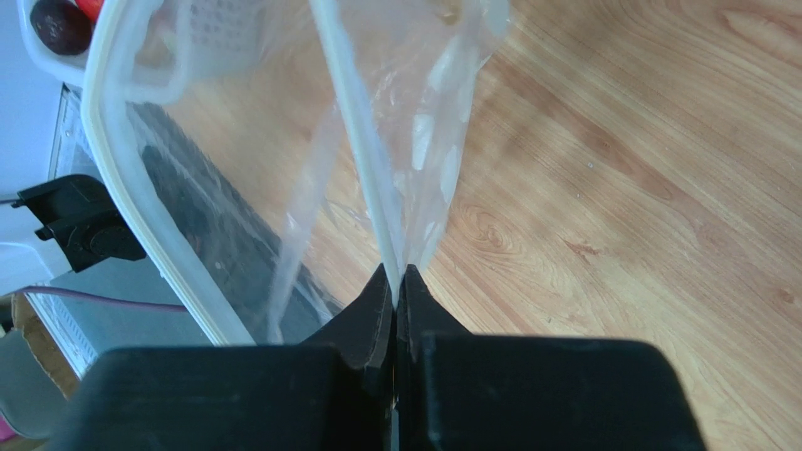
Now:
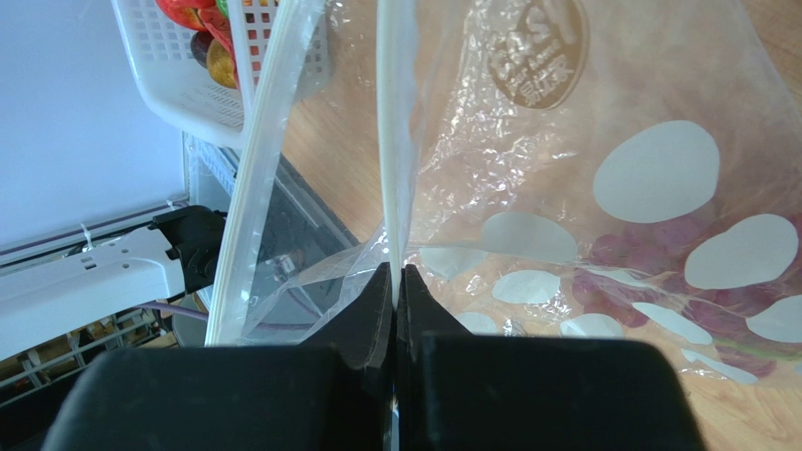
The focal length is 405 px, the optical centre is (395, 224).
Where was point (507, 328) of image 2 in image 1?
hidden
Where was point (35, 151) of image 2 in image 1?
out of view
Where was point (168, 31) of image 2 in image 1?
out of view
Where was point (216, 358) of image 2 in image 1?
on the gripper
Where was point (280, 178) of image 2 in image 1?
[183, 162]
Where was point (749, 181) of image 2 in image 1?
[582, 146]
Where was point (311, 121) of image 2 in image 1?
[228, 104]
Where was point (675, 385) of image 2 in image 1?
on the gripper
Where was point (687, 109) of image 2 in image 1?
[545, 95]
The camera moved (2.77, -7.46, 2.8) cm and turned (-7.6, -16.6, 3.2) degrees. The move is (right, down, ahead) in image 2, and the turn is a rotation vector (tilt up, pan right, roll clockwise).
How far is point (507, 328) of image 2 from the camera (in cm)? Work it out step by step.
In image 1: hidden, so can't triangulate
Depth by eye ~ 31.9 cm
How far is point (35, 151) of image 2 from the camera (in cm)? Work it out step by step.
In image 1: out of view, so can't triangulate
Depth by eye ~ 55.1 cm
